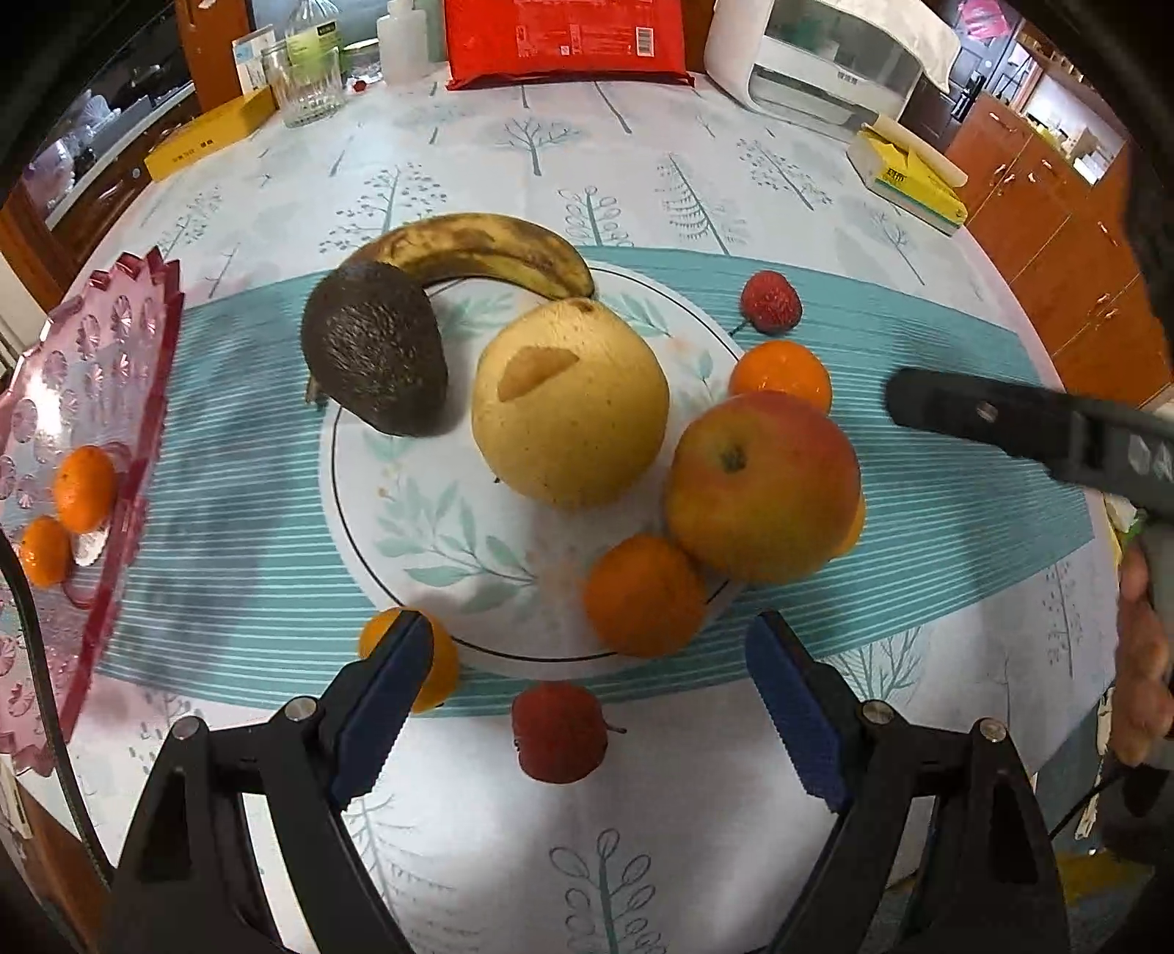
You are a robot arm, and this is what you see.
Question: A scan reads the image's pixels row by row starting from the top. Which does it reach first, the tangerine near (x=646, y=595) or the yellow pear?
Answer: the yellow pear

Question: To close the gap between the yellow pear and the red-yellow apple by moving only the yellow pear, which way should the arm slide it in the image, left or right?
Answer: right

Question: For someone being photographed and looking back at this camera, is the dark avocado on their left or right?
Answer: right

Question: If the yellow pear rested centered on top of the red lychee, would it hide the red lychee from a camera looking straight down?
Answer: yes

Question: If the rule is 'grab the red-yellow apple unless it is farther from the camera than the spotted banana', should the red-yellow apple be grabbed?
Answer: yes

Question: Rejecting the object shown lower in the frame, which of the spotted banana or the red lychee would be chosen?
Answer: the spotted banana

